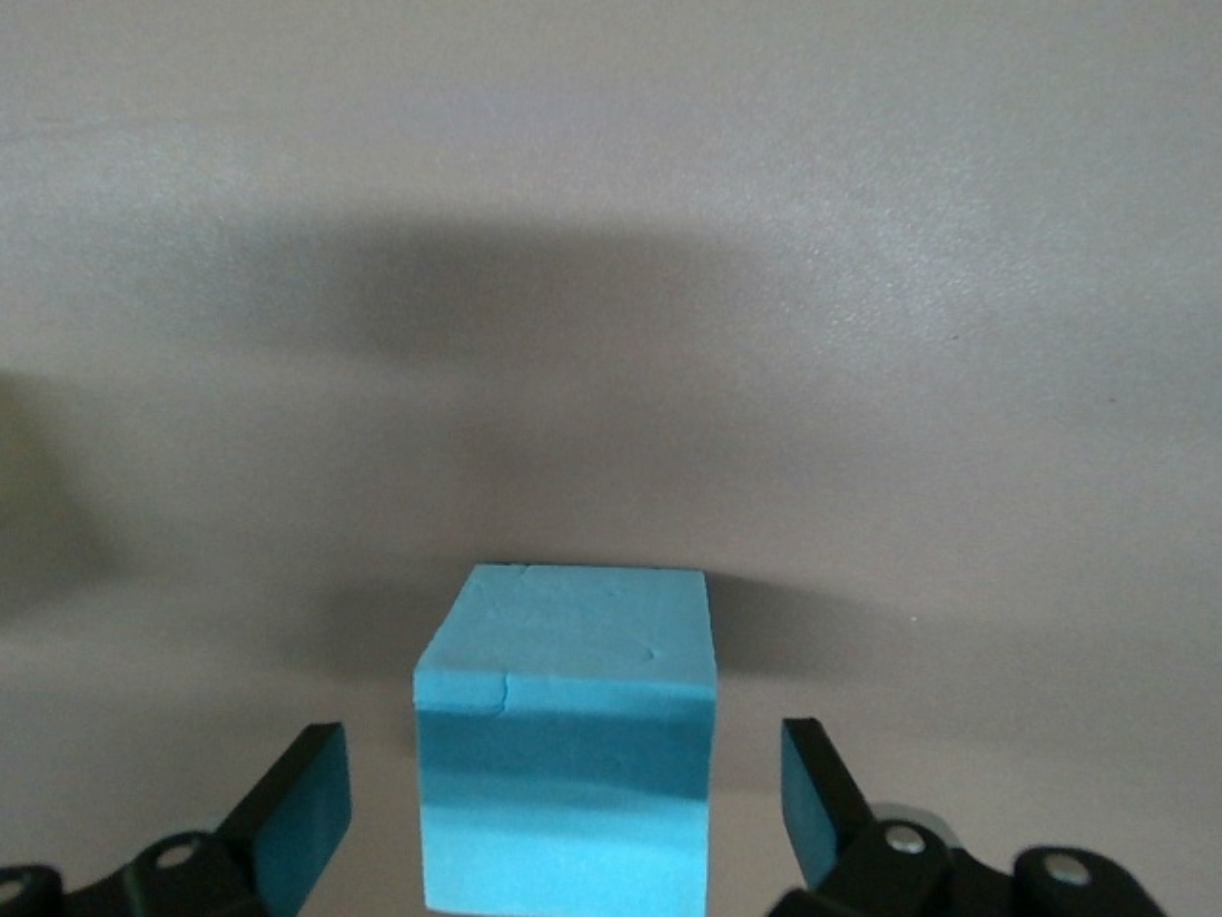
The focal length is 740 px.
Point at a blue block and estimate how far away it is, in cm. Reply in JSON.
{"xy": [566, 679], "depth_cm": 14.5}
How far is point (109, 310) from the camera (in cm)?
19.3
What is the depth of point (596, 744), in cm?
14.6
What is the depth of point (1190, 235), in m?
0.168
